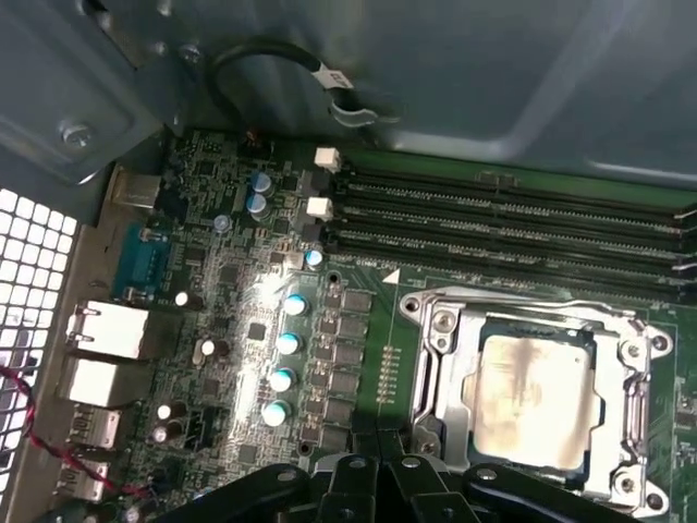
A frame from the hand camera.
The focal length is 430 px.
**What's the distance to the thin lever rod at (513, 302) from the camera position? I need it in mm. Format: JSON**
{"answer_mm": 166}

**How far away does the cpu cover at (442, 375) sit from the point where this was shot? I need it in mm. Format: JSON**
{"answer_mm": 160}

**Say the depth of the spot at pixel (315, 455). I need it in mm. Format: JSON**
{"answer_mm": 162}

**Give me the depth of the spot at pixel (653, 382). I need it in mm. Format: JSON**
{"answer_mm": 160}

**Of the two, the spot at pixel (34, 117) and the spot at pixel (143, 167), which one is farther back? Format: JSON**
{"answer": "spot at pixel (143, 167)"}

